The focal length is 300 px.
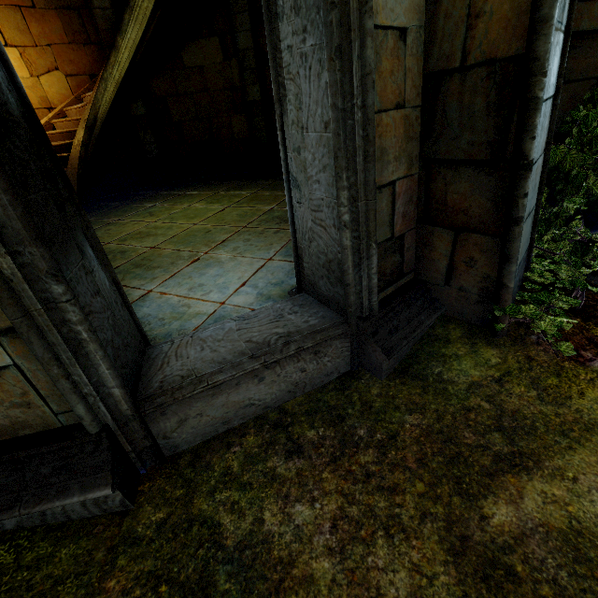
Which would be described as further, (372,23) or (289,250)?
(289,250)

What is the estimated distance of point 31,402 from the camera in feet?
5.57

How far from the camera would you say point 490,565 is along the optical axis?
1.43 meters

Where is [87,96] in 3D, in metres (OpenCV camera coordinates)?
(-5.01, -4.79, 7.07)

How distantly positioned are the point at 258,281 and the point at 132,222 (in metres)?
4.34

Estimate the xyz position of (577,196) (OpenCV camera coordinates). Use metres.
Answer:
(3.21, -1.18, 3.44)

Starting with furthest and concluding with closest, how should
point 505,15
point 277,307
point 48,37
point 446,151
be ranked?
point 48,37, point 277,307, point 446,151, point 505,15

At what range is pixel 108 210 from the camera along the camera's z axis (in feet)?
24.7

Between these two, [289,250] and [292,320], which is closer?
[292,320]

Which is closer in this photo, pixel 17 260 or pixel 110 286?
pixel 17 260

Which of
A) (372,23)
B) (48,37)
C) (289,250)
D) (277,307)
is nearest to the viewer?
(372,23)

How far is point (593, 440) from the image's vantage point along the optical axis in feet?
5.78

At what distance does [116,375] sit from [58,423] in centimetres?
52

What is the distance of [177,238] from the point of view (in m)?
5.28

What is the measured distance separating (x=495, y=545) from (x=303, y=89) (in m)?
2.72

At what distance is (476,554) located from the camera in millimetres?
1479

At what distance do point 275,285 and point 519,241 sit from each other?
2.36 m

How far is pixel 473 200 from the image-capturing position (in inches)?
86.4

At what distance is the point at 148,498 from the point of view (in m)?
1.91

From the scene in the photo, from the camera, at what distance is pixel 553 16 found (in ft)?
4.99

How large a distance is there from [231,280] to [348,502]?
2.71 metres

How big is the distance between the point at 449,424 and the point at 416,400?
0.27 meters

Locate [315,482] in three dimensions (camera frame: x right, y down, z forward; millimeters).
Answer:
(104, 1171, 1907)
